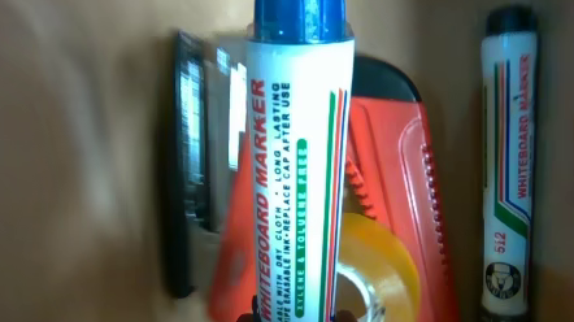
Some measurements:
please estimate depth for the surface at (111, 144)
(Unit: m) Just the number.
0.162
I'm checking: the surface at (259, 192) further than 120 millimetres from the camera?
no
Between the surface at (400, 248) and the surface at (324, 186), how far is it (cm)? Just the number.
8.2
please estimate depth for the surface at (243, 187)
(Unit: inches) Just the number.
5.6
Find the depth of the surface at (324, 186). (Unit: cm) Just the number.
6.6
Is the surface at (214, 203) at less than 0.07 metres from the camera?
no
